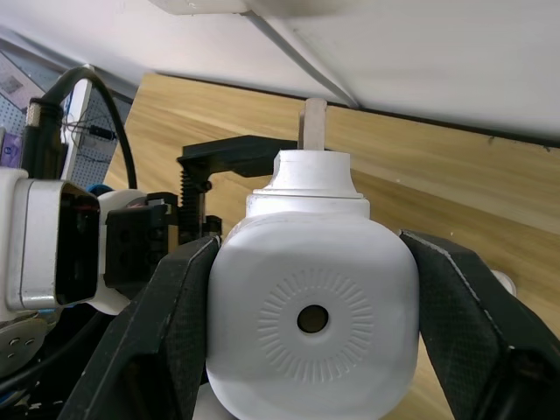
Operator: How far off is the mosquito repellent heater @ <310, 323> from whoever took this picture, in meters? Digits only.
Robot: 0.087
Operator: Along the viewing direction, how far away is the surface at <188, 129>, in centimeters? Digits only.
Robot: 46.3
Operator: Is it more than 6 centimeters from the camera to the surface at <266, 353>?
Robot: Yes.
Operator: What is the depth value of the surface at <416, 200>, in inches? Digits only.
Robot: 10.5
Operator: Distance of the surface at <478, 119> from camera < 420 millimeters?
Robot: Yes.
